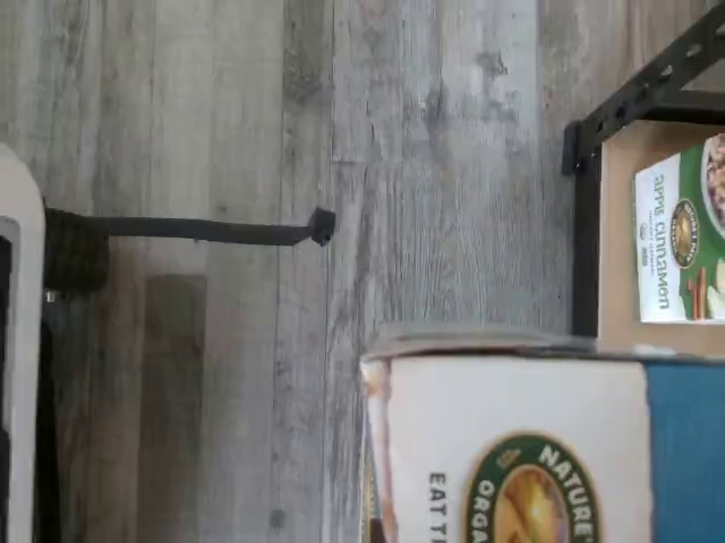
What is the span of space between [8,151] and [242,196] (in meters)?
0.26

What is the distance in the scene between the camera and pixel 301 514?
2.050 ft

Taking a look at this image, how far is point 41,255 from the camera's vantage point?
0.40 meters

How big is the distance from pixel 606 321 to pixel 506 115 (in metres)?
0.22

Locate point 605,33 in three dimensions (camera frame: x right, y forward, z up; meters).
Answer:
(0.228, 0.674, 0.246)

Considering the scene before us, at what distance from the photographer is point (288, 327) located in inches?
25.16

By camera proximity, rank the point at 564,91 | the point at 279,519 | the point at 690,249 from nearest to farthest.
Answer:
the point at 690,249, the point at 279,519, the point at 564,91

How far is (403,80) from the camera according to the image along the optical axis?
0.66m

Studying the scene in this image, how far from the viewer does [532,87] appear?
2.187ft

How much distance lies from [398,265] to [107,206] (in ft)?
0.92

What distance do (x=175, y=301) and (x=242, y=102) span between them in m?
0.20

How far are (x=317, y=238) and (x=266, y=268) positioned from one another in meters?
0.06

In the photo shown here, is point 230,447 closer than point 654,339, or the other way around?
point 654,339

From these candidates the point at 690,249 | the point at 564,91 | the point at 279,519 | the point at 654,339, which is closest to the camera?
the point at 690,249

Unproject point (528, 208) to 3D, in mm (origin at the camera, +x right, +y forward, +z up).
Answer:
(150, 657, 72)

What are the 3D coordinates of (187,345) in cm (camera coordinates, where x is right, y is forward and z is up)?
(-17.1, 63.5, -5.7)

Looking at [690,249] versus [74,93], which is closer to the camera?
[690,249]

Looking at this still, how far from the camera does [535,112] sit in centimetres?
66.5

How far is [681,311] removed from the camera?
499 mm

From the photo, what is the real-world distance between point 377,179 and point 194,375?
0.25 metres

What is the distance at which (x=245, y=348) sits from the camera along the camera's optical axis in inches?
25.05

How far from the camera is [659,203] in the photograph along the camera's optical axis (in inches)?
20.78

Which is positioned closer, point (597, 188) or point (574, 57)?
point (597, 188)
